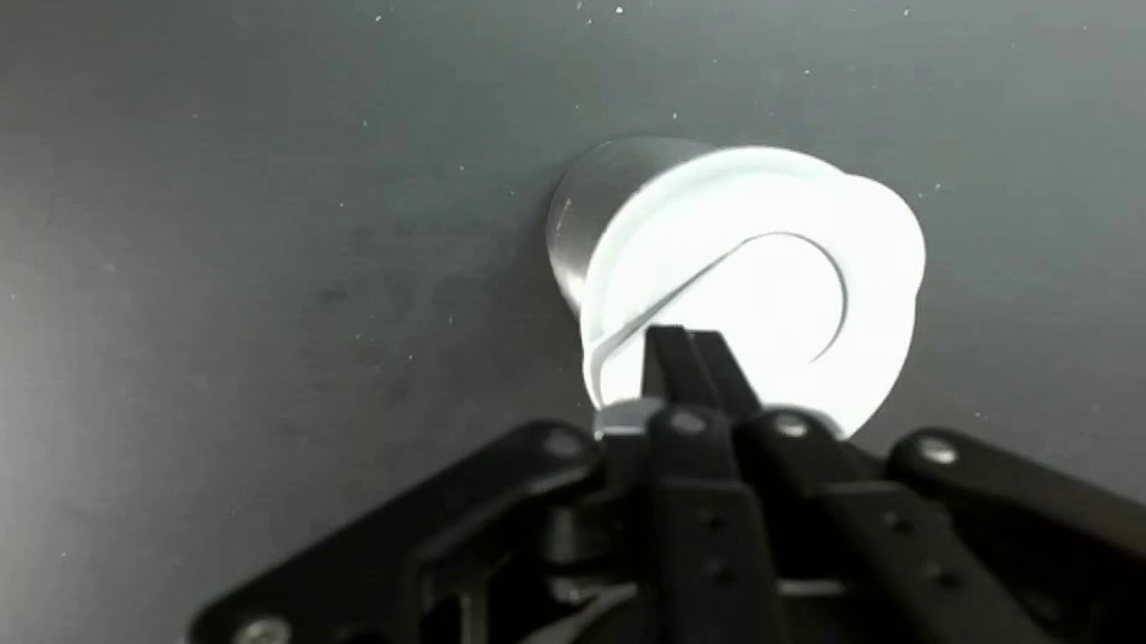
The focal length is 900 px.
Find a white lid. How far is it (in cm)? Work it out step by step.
Location: (802, 298)
Endpoints: (609, 226), (913, 321)
Apparent size = sqrt((913 - 609)^2 + (321 - 226)^2) = 318 px
True size: about 8.3 cm
Distance = focal length * true size / apparent size = 900 * 8.3 / 318 = 23.5 cm
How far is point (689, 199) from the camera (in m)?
0.23
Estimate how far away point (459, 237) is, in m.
0.47
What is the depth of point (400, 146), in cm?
46.3
